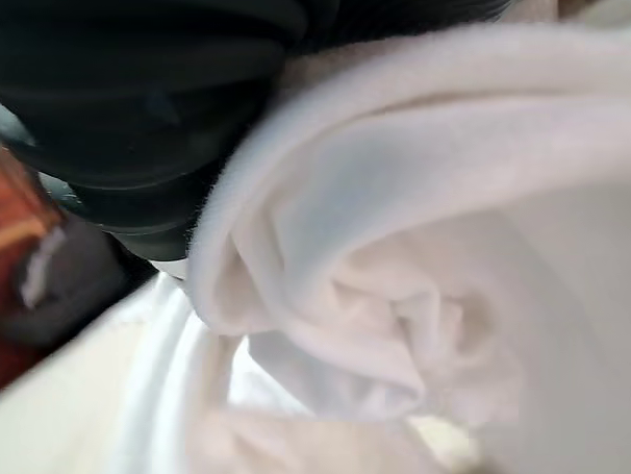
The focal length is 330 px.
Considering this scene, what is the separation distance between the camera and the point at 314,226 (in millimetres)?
70

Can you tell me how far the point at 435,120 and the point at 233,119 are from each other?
3.7cm

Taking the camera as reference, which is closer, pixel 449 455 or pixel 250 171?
pixel 250 171

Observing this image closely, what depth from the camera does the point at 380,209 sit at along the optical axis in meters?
0.065

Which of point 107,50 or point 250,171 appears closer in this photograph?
point 107,50

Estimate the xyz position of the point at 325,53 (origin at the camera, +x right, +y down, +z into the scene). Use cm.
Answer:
(0.2, -3.8, 7.1)

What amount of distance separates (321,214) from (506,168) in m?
0.035

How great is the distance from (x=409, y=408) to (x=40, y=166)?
10.5 cm

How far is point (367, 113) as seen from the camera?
0.061 metres

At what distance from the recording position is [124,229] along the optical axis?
0.238 ft

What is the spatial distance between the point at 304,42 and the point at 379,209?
3.7 cm

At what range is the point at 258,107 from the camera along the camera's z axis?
69mm

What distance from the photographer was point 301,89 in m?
0.067

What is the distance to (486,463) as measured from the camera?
7.01 inches

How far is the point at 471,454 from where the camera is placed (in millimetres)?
184

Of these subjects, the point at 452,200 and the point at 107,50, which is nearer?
the point at 107,50

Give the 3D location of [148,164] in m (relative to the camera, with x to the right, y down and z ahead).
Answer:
(-0.028, -0.012, 0.056)

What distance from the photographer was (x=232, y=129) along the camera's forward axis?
0.212 feet

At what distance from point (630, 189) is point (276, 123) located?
0.253 feet

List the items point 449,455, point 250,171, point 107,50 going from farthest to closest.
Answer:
1. point 449,455
2. point 250,171
3. point 107,50

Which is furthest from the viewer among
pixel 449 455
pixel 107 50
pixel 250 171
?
pixel 449 455

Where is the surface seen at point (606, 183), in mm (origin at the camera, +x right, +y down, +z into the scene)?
(63, -11, 74)

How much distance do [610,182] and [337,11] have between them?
0.066m
